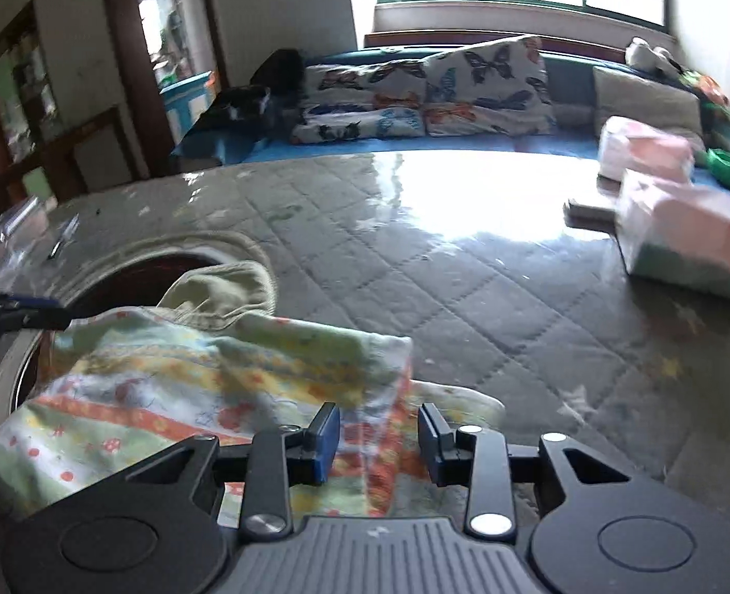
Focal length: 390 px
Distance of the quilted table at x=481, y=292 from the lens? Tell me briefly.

The depth of the quilted table at x=481, y=292 is 24.5 cm.

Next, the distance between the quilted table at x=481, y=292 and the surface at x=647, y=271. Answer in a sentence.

Measured point to point, the quilted table at x=481, y=292 and the surface at x=647, y=271 are 13.2 cm apart.

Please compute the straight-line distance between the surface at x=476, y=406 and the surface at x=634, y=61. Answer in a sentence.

Measured point to point, the surface at x=476, y=406 and the surface at x=634, y=61 are 215.9 cm apart.

